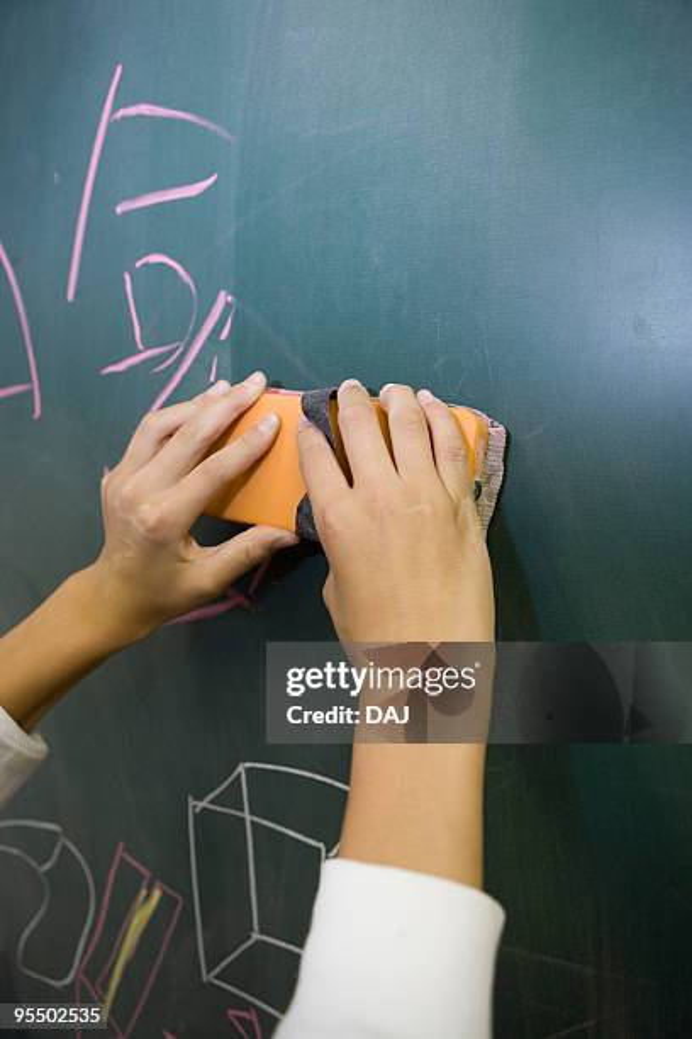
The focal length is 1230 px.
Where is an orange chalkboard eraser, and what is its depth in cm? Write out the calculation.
Pixel: (284, 467)
Edges: (209, 505), (504, 443)
Size in pixels = √((504 − 209)² + (505 − 443)²) = 301 px
Actual size ≈ 14.5 cm
Distance = focal length × actual size / size in pixels = 1230 × 14.5 / 301 = 59.3 cm
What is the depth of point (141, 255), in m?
0.693
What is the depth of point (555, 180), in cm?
56.5
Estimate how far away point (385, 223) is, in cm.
60.9
